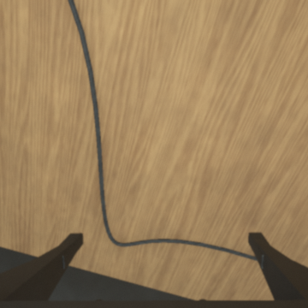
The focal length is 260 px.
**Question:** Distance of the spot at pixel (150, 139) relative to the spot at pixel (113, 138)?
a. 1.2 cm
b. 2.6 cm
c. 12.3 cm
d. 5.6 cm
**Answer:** d.

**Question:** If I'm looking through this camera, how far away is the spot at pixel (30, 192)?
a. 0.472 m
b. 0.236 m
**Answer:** a.

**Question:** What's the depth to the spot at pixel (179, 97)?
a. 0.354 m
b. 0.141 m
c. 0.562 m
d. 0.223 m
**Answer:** a.

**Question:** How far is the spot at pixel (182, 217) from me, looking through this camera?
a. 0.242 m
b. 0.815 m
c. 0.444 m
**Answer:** c.

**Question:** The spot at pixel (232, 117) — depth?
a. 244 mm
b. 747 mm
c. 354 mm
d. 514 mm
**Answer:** c.

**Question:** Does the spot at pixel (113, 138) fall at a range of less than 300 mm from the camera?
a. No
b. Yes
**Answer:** a.

